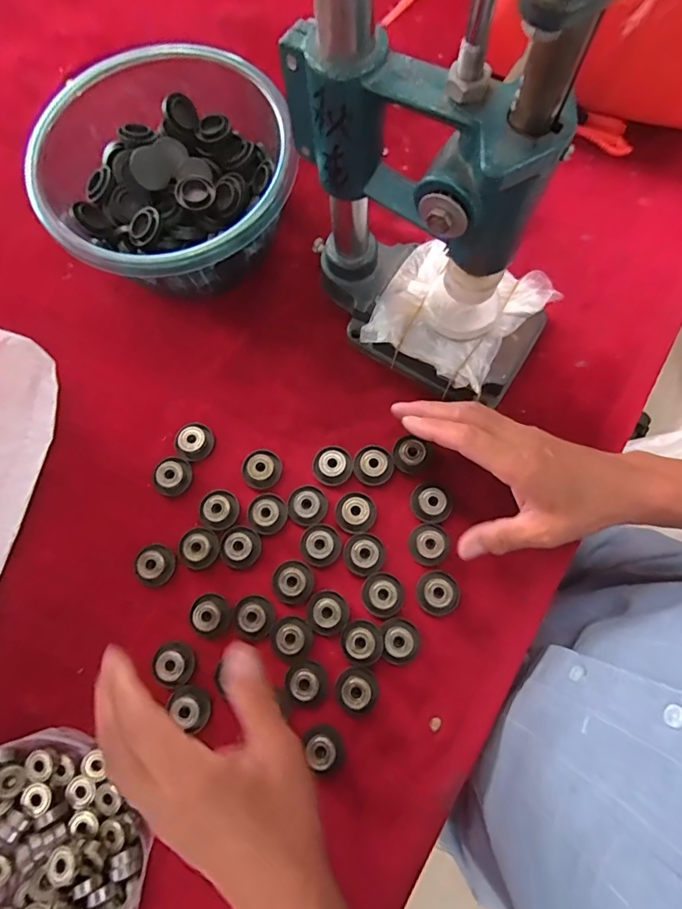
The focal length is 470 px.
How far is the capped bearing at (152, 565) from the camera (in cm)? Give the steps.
Endpoints: (155, 544), (155, 587)
Actual size ≈ 3.5 cm
Apparent size = 587 - 544 = 43 px
Distance from the camera = focal length · actual size / apparent size = 470 · 3.5 / 43 = 38.3 cm
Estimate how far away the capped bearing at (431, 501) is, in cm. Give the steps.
Endpoints: (411, 504), (452, 504)
Actual size ≈ 3.3 cm
Apparent size = 452 - 411 = 41 px
Distance from the camera = focal length · actual size / apparent size = 470 · 3.3 / 41 = 37.8 cm
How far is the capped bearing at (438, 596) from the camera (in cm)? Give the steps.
Endpoints: (438, 571), (438, 616)
Actual size ≈ 3.5 cm
Apparent size = 616 - 571 = 45 px
Distance from the camera = focal length · actual size / apparent size = 470 · 3.5 / 45 = 36.6 cm
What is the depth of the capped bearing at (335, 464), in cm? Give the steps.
Endpoints: (332, 446), (332, 486)
Actual size ≈ 3.4 cm
Apparent size = 486 - 446 = 40 px
Distance from the camera = focal length · actual size / apparent size = 470 · 3.4 / 40 = 40.0 cm
